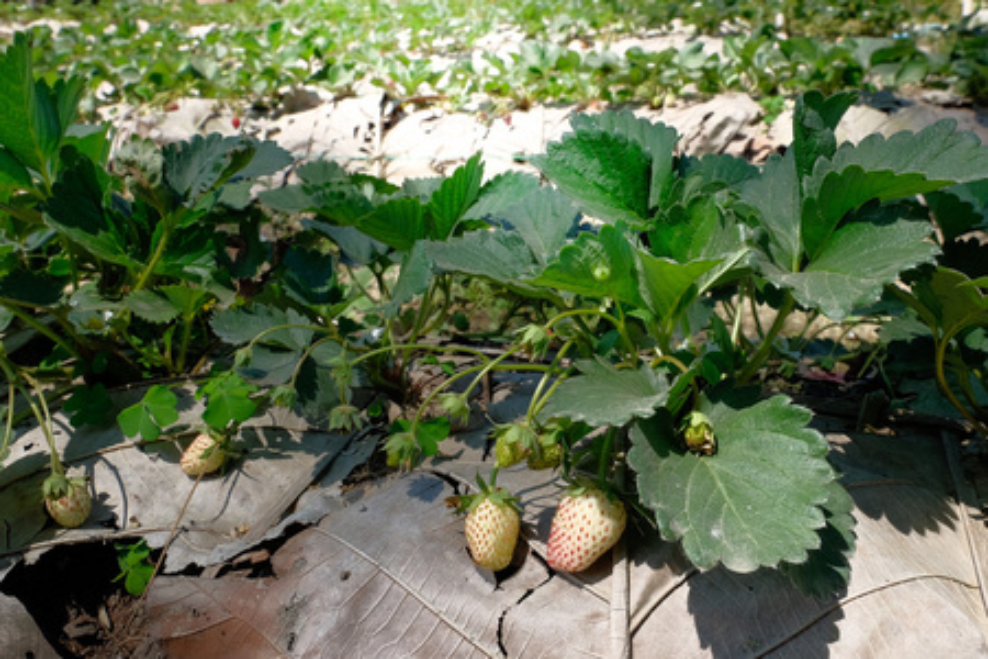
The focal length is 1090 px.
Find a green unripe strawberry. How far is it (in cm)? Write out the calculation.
Location: (585, 528)
Endpoints: (554, 567), (609, 497)
Span in the image = √((609 - 554)² + (567 - 497)²) = 89 px
True span ≈ 3.3 cm
Depth = focal length · true span / span in the image = 1090 · 3.3 / 89 = 40.4 cm
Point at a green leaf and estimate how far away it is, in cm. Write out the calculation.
Location: (738, 484)
Endpoints: (631, 466), (831, 497)
Span in the image = √((831 - 631)² + (497 - 466)²) = 202 px
True span ≈ 7.0 cm
Depth = focal length · true span / span in the image = 1090 · 7.0 / 202 = 37.8 cm
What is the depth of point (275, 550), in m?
0.463
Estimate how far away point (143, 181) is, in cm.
50.9
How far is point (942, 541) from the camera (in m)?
0.444
